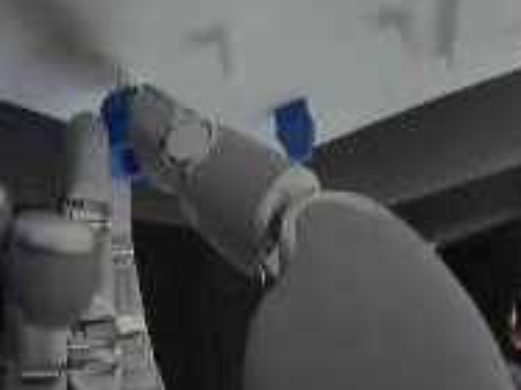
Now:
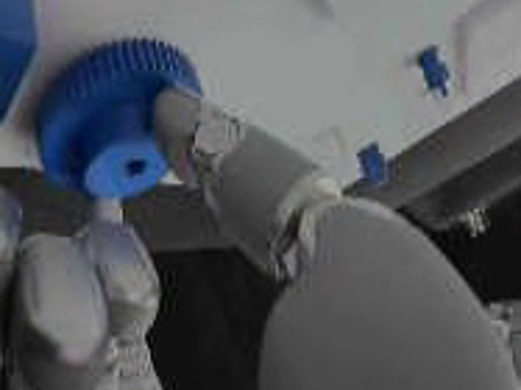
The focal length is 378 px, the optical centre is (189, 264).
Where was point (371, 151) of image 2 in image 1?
[295, 108]
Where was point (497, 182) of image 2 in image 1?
[454, 219]
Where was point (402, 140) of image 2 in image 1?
[347, 112]
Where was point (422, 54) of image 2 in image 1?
out of view
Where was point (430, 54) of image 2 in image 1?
out of view
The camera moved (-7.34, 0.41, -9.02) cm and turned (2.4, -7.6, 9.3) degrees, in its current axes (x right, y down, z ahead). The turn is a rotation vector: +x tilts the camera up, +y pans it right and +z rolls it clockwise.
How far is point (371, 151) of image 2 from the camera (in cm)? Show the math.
Match in image 1: (295, 108)
Lens distortion: too large to triangulate
Depth by eye ≈ 26.8 cm
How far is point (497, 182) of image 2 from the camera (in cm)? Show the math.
Match in image 1: (454, 219)
Lens distortion: too large to triangulate
Depth by eye ≈ 116.5 cm
